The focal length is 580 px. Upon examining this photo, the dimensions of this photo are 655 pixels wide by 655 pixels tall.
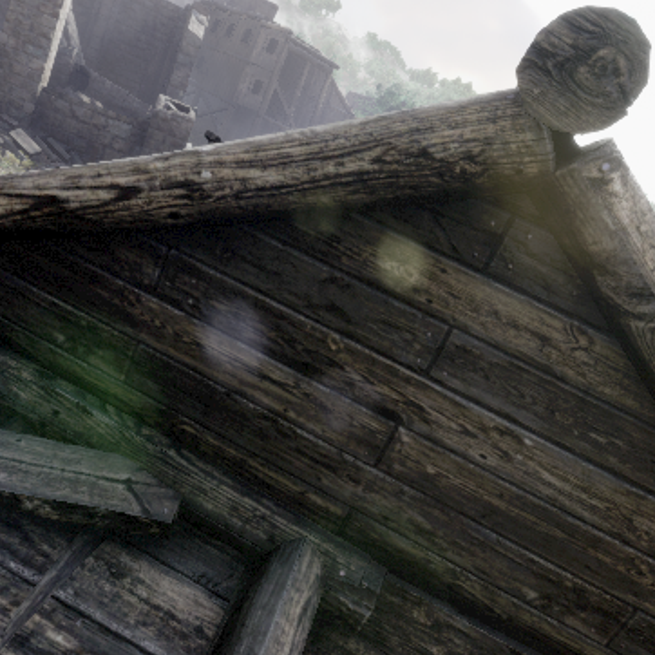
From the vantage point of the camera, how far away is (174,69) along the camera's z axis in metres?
24.6

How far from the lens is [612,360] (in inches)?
105

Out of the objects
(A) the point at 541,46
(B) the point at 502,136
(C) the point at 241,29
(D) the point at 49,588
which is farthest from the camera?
(C) the point at 241,29

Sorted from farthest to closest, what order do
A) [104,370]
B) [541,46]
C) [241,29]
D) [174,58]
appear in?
1. [241,29]
2. [174,58]
3. [104,370]
4. [541,46]

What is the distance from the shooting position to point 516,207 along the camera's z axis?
8.38ft

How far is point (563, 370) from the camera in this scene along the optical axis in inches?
108

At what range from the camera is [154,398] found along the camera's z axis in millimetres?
3395

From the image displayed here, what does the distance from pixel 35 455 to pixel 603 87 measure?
315 cm

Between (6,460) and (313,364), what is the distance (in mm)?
1652

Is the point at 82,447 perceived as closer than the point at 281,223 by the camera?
No

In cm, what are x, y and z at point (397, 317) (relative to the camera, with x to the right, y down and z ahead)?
(34, -6, 286)

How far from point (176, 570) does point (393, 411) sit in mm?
1382

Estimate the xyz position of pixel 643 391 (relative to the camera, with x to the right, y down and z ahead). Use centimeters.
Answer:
(145, 28, 268)

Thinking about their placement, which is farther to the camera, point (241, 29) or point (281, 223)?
point (241, 29)

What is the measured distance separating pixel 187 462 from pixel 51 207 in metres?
1.59

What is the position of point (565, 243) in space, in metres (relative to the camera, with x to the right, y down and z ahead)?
(1.03, -0.37, 2.49)

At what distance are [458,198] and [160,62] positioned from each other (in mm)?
29636

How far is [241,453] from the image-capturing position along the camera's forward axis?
336 cm

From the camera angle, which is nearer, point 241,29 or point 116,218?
point 116,218

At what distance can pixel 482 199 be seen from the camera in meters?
2.58

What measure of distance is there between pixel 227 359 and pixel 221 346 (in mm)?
76

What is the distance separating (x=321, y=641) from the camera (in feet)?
11.1

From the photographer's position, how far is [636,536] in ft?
9.56
